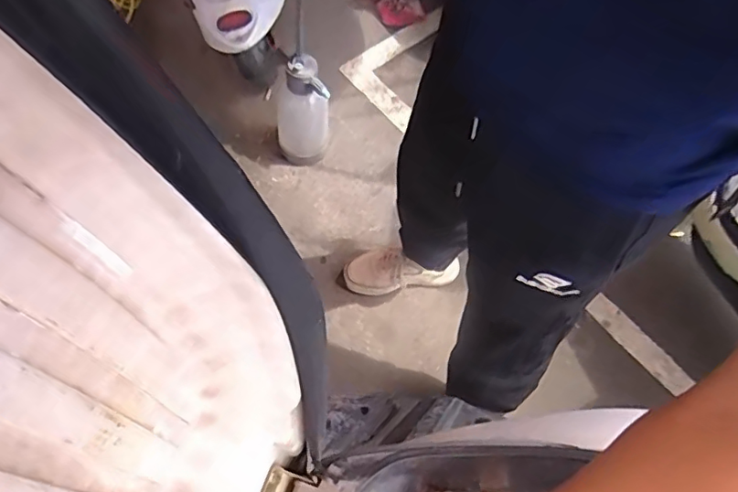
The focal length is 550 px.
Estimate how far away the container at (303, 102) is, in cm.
129.9
